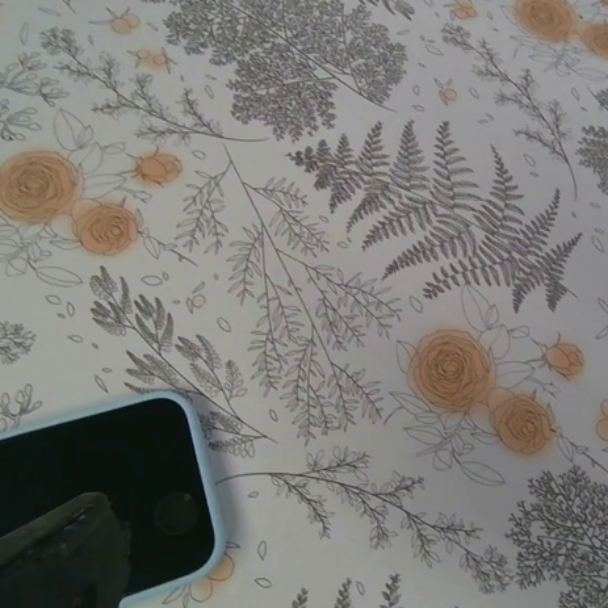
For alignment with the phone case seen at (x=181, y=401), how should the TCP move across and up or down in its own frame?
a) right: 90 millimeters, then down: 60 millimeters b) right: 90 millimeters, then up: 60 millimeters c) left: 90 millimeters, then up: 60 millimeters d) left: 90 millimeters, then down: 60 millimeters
d
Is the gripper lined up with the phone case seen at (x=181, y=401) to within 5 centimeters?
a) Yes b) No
b
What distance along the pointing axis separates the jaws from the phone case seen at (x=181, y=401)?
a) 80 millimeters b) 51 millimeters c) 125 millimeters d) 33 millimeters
c
